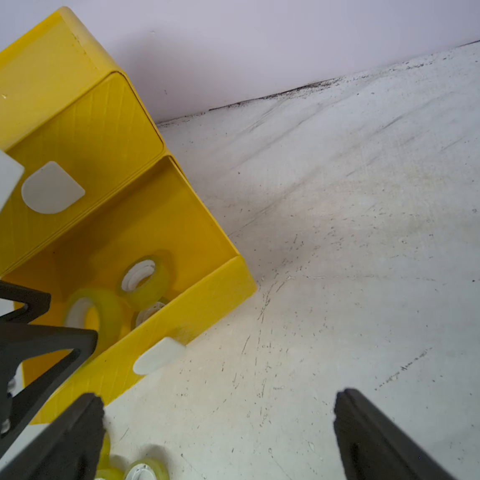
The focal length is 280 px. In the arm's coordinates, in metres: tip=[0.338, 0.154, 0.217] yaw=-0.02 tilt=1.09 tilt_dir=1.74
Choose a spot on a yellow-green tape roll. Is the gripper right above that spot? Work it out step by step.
Yellow-green tape roll: at (141, 293)
Where the gripper would land: (292, 432)
Error right in the image ≈ -0.103 m
Error up in the image ≈ 0.092 m
Image right, in the arm's axes = (cos(yaw), sin(yaw)) = (cos(-0.02), sin(-0.02)) = (1.000, -0.020)
Image up, in the arm's axes = (-sin(yaw), cos(yaw)) = (0.020, 1.000)
Move = error right · image right + error up · image up = -0.103 · (1.000, -0.020) + 0.092 · (0.020, 1.000) = (-0.101, 0.094) m
Goal = tip + move = (0.338, 0.154) + (-0.101, 0.094) = (0.237, 0.248) m
Length of the move = √((-0.101)² + 0.094²) = 0.138 m
Lined up (within 0.02 m)? 0.138 ≥ 0.02, so no
